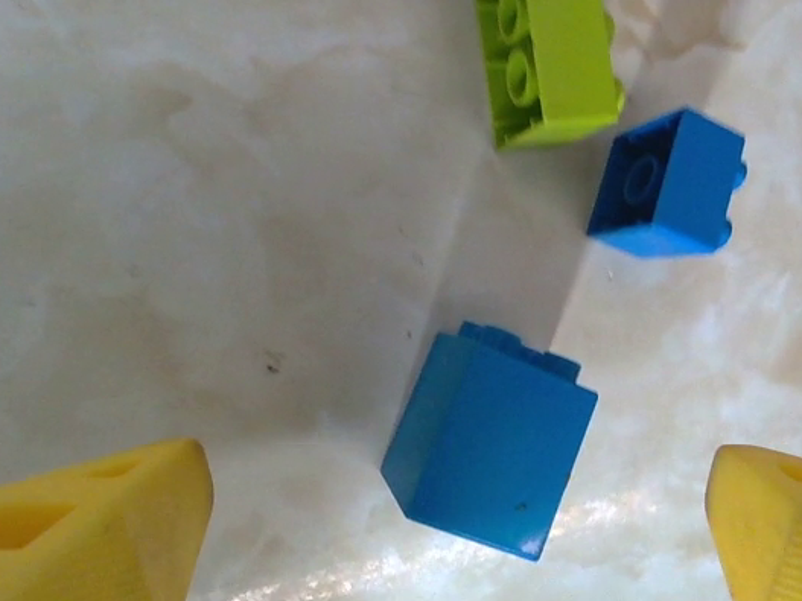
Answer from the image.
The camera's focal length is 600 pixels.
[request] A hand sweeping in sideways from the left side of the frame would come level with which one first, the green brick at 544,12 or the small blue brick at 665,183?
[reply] The green brick.
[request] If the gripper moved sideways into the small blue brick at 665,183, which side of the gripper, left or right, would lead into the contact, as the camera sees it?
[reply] Right.
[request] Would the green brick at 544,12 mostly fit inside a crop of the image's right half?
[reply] Yes.
